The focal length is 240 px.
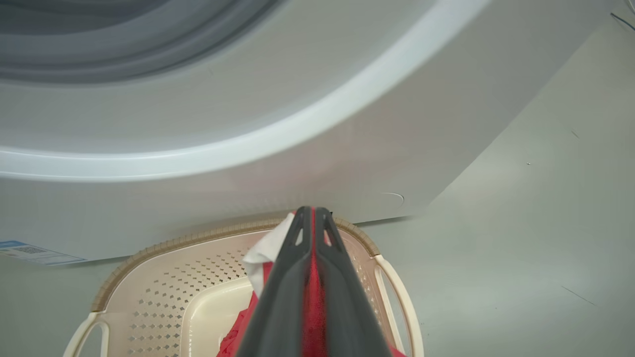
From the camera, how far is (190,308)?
1.044 feet

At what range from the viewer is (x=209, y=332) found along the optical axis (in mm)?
317

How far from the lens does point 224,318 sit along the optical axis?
32.7 cm
